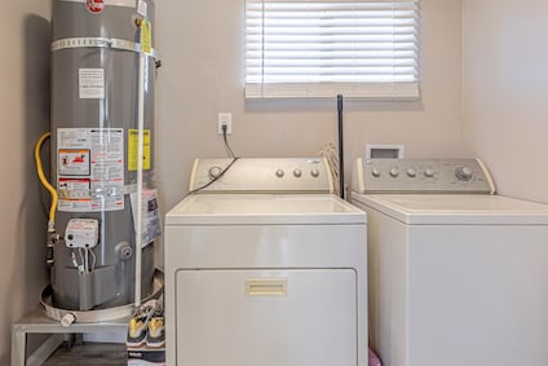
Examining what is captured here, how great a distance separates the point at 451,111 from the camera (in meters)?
2.13

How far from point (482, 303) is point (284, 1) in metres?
1.69

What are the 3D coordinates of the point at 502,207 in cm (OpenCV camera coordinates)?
(84, 8, 143)

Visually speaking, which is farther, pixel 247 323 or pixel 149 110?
pixel 149 110

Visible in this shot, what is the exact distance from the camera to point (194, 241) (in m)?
1.26

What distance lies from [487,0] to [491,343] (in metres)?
1.58

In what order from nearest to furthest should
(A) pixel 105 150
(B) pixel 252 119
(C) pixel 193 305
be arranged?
(C) pixel 193 305 < (A) pixel 105 150 < (B) pixel 252 119

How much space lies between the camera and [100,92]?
1.49m

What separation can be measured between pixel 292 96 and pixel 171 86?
70 centimetres

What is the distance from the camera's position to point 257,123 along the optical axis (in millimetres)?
2065

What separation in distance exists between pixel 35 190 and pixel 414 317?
68.4 inches

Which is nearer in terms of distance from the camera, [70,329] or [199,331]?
[199,331]

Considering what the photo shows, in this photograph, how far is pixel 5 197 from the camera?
4.95ft

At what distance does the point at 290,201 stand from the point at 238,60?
919 mm

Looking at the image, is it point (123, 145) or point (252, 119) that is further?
point (252, 119)

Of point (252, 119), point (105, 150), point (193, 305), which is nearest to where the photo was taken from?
point (193, 305)

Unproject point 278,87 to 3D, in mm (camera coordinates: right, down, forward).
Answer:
(19, -550, 2024)

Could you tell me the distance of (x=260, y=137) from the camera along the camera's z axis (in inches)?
81.7

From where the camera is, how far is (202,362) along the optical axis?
130 cm

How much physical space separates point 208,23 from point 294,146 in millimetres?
859

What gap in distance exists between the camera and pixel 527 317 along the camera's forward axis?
129 centimetres

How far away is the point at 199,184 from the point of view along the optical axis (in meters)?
1.87

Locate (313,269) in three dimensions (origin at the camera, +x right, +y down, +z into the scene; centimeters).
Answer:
(13, 29, 130)
